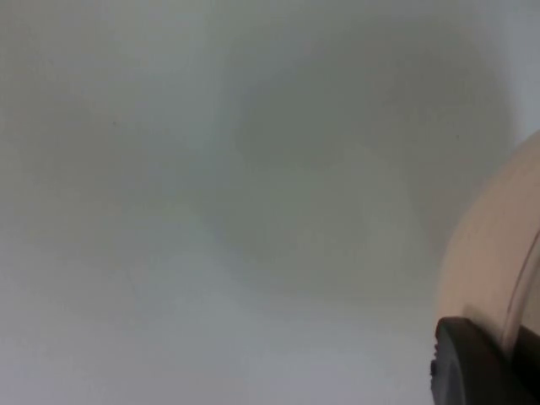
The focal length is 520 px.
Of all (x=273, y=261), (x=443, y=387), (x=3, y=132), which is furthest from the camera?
(x=273, y=261)

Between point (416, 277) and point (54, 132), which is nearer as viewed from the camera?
point (54, 132)

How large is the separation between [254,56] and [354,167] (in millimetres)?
64

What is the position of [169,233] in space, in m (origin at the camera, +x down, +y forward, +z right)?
(0.009, 0.212, -0.043)

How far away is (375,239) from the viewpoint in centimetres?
23.3

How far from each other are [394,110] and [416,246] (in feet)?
0.204

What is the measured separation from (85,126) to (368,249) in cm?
12.9

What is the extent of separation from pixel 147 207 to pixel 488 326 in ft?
0.454

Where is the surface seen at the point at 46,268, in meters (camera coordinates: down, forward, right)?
(0.022, 0.202, -0.088)

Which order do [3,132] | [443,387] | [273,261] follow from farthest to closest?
1. [273,261]
2. [3,132]
3. [443,387]

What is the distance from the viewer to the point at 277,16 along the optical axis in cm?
21.0

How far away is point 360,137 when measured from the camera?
8.88 inches

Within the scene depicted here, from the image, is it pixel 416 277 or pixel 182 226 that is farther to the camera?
pixel 416 277

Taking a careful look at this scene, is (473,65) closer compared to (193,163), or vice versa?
(193,163)

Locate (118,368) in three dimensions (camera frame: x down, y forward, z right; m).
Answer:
(0.064, 0.214, -0.063)

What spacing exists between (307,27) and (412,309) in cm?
13.5

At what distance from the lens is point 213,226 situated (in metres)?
0.216

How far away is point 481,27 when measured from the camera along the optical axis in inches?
9.12

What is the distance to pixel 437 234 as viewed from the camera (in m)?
0.238

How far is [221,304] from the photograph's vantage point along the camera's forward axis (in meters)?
0.221

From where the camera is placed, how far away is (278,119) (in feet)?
0.708

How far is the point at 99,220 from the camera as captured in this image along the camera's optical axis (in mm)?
204

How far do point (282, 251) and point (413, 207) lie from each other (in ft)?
0.205
